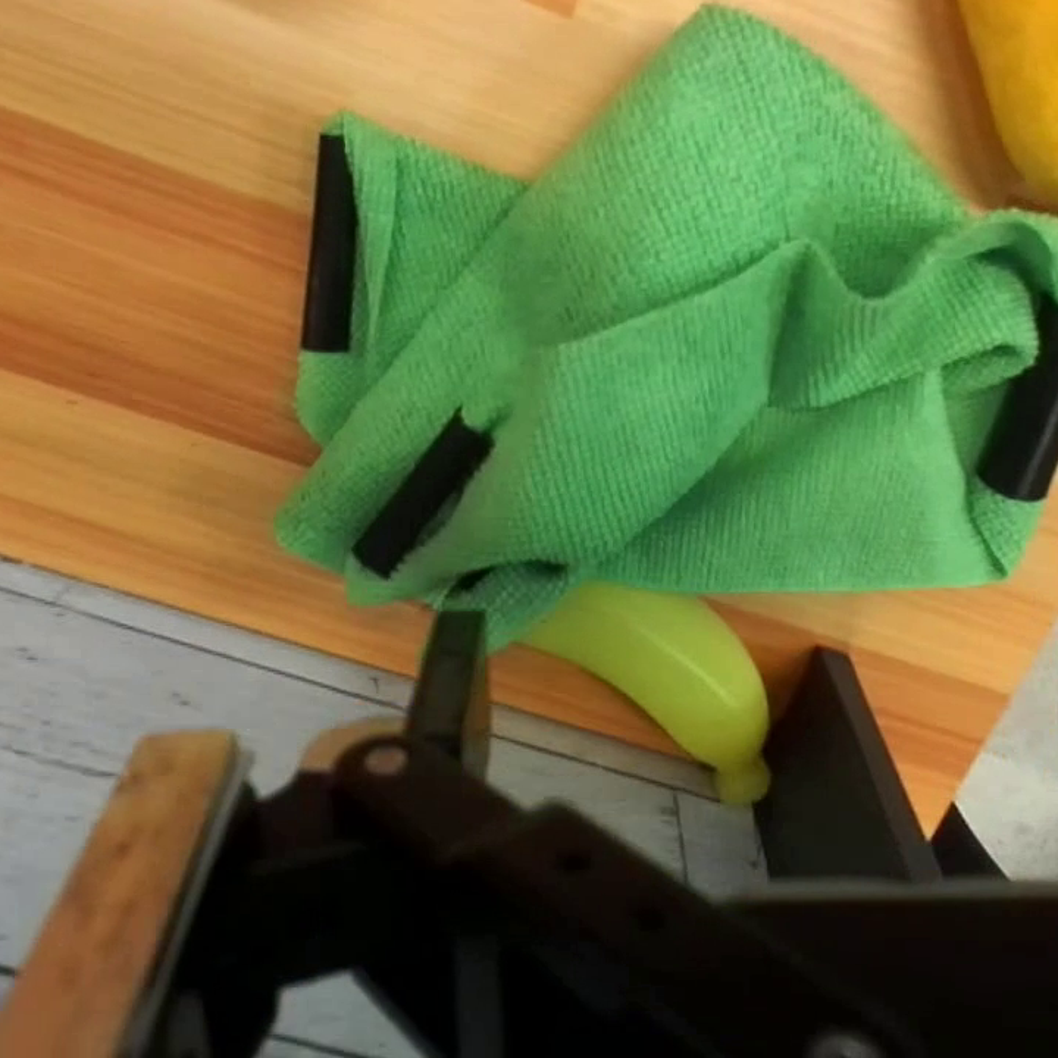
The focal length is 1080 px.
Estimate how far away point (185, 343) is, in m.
0.279
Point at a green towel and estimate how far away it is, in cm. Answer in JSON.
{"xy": [716, 318], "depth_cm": 25.0}
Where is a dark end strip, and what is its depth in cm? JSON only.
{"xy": [331, 232], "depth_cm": 24.5}
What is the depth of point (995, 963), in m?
0.088
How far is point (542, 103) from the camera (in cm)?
25.9
